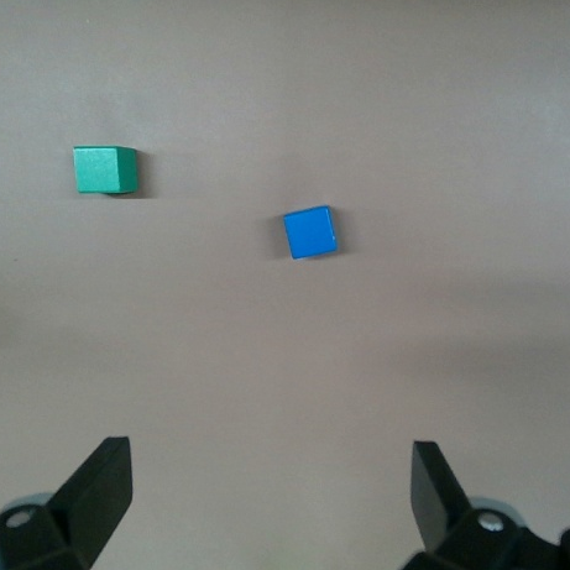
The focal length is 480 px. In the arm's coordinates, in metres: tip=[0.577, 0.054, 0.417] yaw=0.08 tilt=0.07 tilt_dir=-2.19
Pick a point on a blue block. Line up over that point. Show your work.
Blue block: at (312, 233)
Going straight down, the gripper lands at: (311, 269)
Gap right in the image ≈ 0.002 m
Gap up in the image ≈ 0.047 m
Image right, in the arm's axes = (cos(yaw), sin(yaw)) = (cos(0.08), sin(0.08)) = (0.997, 0.080)
Image up, in the arm's axes = (-sin(yaw), cos(yaw)) = (-0.080, 0.997)
Move = gap right × image right + gap up × image up = 0.002 × (0.997, 0.080) + 0.047 × (-0.080, 0.997) = (-0.002, 0.047) m
New position = tip + move = (0.577, 0.054) + (-0.002, 0.047) = (0.575, 0.101) m
Length of the move = √((-0.002)² + 0.047²) = 0.047 m
Lined up already (within 0.02 m)? 0.047 ≥ 0.02, so no
